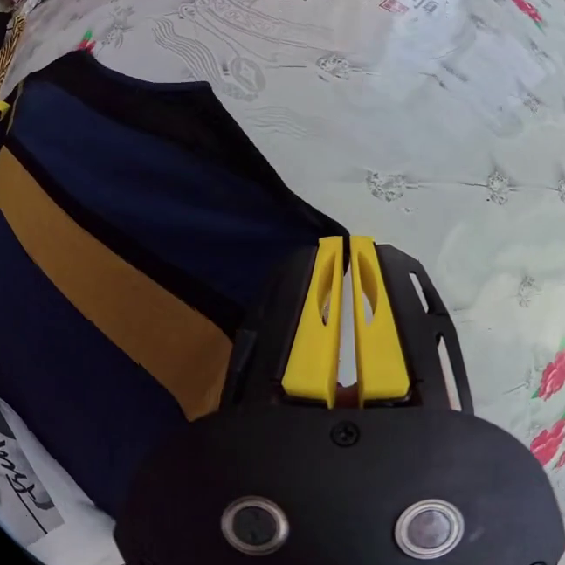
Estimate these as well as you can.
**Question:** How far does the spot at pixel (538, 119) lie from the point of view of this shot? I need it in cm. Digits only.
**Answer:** 15.8

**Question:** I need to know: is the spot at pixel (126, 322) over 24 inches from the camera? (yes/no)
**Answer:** No

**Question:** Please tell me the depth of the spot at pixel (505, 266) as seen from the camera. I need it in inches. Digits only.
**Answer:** 7.8

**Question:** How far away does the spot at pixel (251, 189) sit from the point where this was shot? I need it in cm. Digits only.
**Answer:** 21.7

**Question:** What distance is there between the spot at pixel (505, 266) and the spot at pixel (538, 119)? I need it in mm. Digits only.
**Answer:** 230

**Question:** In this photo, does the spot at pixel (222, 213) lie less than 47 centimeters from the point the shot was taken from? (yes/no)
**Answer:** Yes

